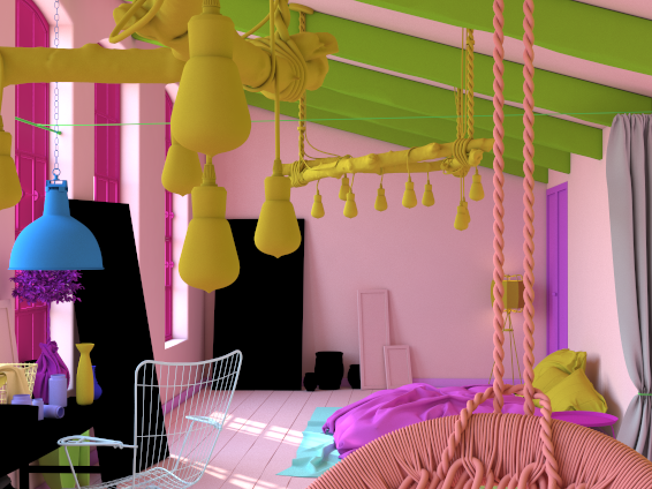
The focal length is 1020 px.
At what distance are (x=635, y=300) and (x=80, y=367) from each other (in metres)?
3.89

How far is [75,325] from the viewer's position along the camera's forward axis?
8.20 m

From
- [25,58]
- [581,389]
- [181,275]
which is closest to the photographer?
[181,275]

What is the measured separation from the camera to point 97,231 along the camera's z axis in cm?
835

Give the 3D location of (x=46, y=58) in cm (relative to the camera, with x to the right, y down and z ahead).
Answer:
(-63, -42, 232)

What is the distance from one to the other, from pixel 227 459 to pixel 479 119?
12.8ft

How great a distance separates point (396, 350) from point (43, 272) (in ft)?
23.9

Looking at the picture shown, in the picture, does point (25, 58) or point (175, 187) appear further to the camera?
point (175, 187)

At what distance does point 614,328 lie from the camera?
29.6ft

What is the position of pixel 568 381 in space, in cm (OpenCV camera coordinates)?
(221, 124, 924)

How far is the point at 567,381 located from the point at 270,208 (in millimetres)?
7536

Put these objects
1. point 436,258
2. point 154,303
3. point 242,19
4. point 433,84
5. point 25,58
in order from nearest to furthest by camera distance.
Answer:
point 25,58, point 242,19, point 433,84, point 154,303, point 436,258

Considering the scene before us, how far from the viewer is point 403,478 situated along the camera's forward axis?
1.26 m

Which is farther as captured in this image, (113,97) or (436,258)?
(436,258)

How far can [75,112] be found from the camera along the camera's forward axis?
26.9ft

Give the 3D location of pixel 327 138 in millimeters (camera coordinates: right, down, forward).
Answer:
(25, -1387, 13445)

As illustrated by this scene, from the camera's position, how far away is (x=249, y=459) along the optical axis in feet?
28.8

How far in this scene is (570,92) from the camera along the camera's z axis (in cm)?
760

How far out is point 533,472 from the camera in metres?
1.20

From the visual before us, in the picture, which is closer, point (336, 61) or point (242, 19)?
point (242, 19)

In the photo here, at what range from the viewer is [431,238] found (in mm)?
13342

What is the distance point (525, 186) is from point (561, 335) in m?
11.2

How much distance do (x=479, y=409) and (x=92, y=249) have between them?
4376 mm
